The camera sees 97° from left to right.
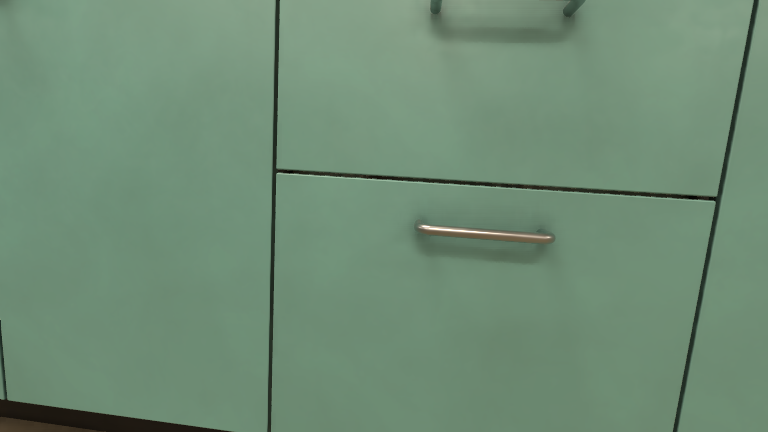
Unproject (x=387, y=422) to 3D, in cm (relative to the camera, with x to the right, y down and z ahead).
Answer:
(0.5, 26.7, 44.0)

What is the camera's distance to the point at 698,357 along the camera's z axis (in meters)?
0.390

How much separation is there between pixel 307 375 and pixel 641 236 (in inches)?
17.09

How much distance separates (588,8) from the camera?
1.175ft

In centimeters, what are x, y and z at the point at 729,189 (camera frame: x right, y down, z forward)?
(37.1, -2.8, 36.6)

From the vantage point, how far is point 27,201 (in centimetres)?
45.3

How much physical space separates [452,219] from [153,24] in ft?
1.397

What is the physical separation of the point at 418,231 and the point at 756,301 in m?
0.383

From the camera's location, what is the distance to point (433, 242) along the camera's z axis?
40.5cm

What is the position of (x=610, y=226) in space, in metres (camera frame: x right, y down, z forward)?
(0.255, 0.012, 0.383)

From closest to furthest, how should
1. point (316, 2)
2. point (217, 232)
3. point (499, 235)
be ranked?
point (499, 235) < point (316, 2) < point (217, 232)

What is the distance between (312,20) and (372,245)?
26.9 cm

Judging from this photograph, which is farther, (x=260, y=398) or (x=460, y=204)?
(x=260, y=398)

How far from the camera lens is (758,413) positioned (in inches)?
15.40

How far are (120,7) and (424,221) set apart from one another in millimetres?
446

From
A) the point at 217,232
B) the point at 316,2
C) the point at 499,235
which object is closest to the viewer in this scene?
the point at 499,235

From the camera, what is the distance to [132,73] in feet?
1.368

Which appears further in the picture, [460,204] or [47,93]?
[47,93]

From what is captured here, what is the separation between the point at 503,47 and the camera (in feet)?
1.217

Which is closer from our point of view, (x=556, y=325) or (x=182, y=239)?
(x=556, y=325)

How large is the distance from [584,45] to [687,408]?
1.420ft

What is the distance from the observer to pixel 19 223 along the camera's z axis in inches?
18.06

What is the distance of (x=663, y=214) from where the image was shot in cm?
37.5
